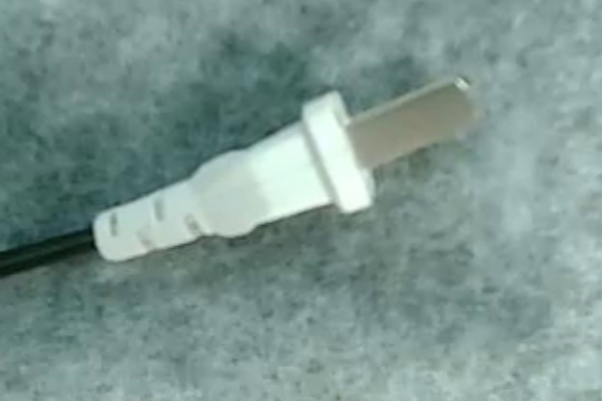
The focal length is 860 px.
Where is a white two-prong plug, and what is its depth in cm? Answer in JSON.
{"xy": [317, 164], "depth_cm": 10.4}
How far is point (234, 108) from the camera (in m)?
0.12
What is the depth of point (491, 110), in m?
0.12
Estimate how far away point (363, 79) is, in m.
0.12
